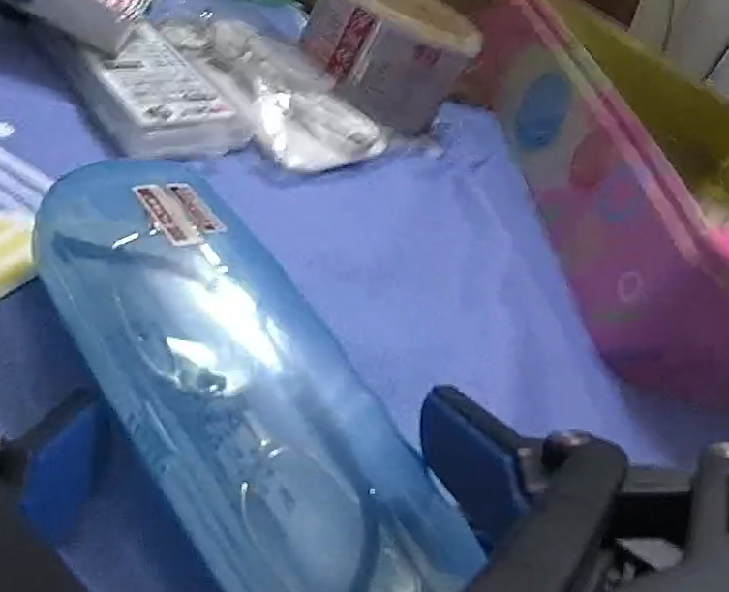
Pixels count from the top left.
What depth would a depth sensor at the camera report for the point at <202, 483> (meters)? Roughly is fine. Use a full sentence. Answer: The point at <202, 483> has a depth from the camera of 0.13 m.
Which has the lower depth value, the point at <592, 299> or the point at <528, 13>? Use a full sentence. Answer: Looking at the point at <592, 299> and the point at <528, 13>, what sits nearer the lens is the point at <592, 299>.
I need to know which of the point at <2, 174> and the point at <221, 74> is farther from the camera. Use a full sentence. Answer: Of the point at <2, 174> and the point at <221, 74>, the more distant from the viewpoint is the point at <221, 74>.
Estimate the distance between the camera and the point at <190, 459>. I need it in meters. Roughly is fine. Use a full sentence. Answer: The scene depth at the point at <190, 459> is 0.13 m.
